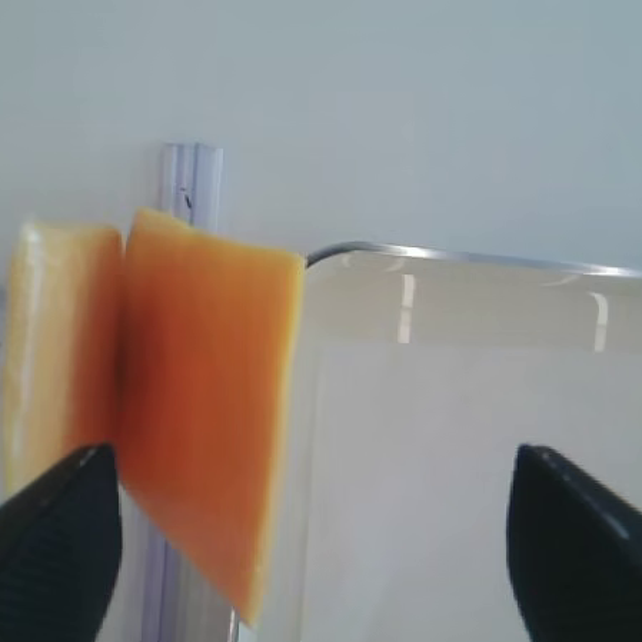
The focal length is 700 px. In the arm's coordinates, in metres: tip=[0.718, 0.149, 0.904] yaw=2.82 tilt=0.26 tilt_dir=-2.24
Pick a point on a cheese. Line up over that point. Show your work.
Cheese: at (209, 300)
Where the gripper would land: (301, 421)
Error right in the picture ~ -0.020 m
Error up in the picture ~ 0.025 m
Picture right, in the arm's axes = (cos(yaw), sin(yaw)) = (cos(2.82), sin(2.82)) = (-0.949, 0.316)
Picture up, in the arm's axes = (-sin(yaw), cos(yaw)) = (-0.316, -0.949)
Move = error right * picture right + error up * picture up = -0.020 * (-0.949, 0.316) + 0.025 * (-0.316, -0.949) = (0.011, -0.030) m
Goal = tip + move = (0.718, 0.149) + (0.011, -0.030) = (0.729, 0.119) m
Length of the move = sqrt(0.011**2 + (-0.030)**2) = 0.032 m
Lined up to begin with (within 0.02 m)? 0.032 >= 0.02, so no
